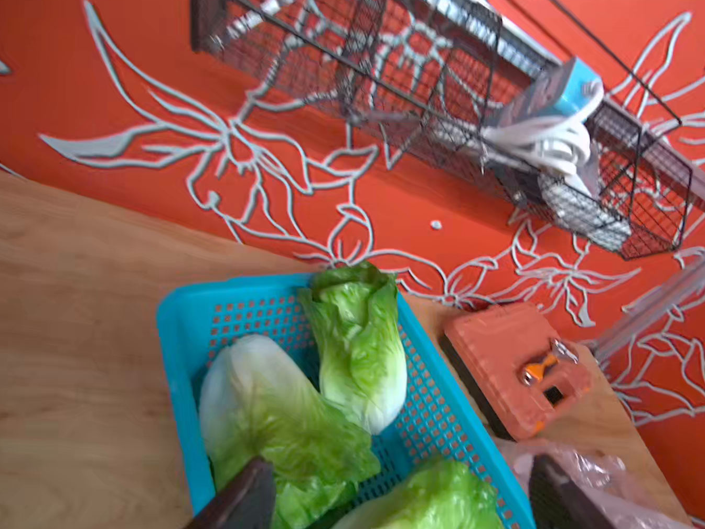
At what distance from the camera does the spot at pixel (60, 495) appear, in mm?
295 millimeters
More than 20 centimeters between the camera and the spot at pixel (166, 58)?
Yes
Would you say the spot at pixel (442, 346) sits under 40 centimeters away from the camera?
No
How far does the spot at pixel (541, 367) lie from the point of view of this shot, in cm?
52.9 centimeters
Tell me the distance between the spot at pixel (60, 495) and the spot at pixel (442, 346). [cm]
46.8 centimeters
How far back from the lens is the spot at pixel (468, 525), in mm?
287 millimeters
